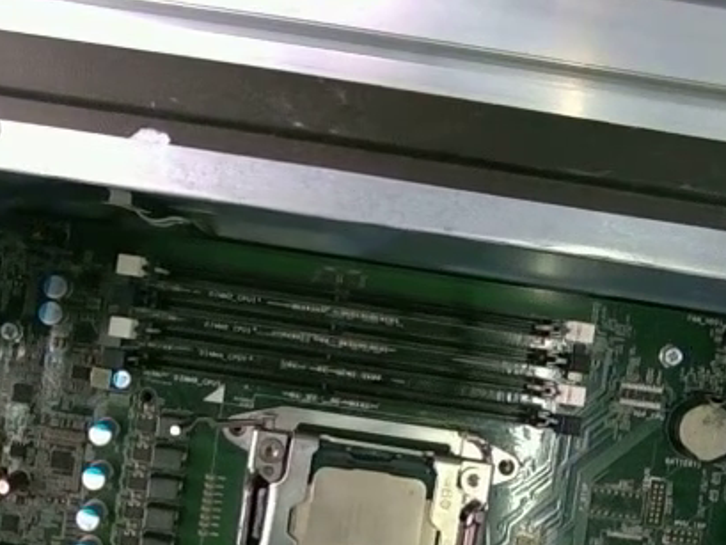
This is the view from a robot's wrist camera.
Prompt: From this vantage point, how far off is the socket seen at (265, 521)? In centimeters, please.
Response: 23.0 cm

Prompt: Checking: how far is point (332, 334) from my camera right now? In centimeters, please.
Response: 24.1 cm

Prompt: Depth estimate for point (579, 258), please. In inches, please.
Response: 3.9 in

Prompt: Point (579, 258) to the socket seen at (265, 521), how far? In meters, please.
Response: 0.168 m

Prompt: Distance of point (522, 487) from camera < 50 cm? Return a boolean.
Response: True

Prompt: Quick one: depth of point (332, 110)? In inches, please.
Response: 3.7 in

